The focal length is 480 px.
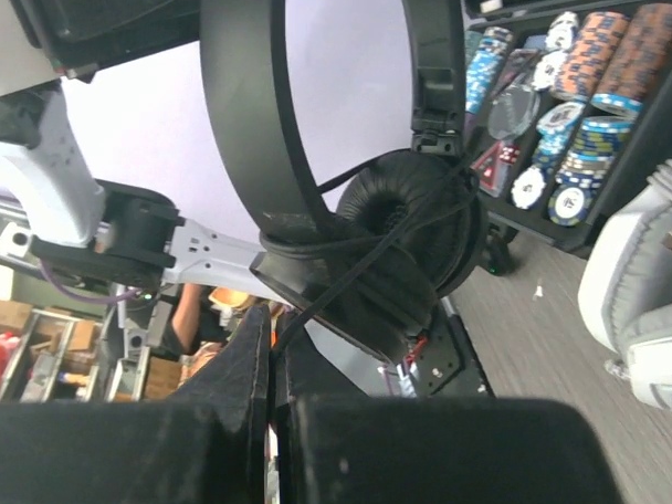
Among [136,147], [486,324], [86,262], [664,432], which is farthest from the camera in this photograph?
[136,147]

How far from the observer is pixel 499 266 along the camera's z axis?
526 millimetres

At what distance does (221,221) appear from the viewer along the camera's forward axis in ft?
2.84

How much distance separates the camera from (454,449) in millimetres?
33

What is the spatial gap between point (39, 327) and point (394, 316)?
4.52m

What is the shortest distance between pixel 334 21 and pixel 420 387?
512mm

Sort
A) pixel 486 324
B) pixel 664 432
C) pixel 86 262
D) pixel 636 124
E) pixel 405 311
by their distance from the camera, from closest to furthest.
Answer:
pixel 405 311 → pixel 664 432 → pixel 636 124 → pixel 86 262 → pixel 486 324

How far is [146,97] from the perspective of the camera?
27.63 inches

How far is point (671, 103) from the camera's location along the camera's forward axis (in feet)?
1.24

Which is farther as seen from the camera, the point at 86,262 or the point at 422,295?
the point at 86,262

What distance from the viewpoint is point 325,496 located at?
0.03m

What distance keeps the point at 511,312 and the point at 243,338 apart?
456mm

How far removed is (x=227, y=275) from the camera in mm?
507

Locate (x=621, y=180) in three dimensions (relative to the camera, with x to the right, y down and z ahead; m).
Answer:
(0.216, -0.054, 0.388)

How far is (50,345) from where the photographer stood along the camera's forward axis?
12.484 feet

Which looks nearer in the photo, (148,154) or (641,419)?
(641,419)

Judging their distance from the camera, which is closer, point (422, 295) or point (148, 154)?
point (422, 295)

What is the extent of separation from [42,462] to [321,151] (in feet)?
2.65

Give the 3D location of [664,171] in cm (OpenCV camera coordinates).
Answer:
(20.9, -5.1, 32.8)

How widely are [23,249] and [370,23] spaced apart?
2.257 ft

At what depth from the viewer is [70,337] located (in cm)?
390.5

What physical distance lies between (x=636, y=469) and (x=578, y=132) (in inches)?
10.33

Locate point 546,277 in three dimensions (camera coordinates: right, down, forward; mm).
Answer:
(203, 25, 488)
